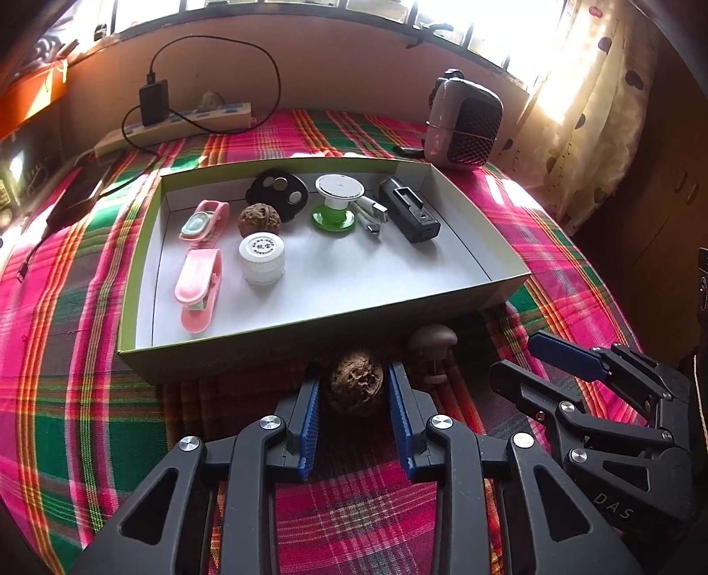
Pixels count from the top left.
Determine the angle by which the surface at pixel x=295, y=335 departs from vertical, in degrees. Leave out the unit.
0
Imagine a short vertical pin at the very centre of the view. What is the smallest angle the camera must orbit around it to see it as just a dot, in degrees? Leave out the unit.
41
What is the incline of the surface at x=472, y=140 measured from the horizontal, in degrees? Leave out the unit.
86
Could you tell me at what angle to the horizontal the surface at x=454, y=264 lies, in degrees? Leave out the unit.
1
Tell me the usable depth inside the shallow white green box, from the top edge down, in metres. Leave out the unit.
0.035
